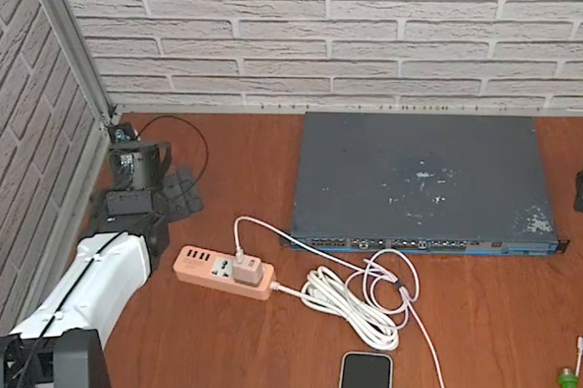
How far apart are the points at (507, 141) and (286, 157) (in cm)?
41.8
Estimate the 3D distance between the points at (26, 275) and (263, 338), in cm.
41.9
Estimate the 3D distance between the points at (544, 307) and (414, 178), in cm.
30.4
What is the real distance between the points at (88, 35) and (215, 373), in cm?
66.3
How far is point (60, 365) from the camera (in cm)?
44.7
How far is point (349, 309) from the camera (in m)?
0.923
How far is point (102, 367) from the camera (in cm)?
47.1
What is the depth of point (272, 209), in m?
1.088
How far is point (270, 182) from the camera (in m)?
1.123
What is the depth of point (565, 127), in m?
1.219
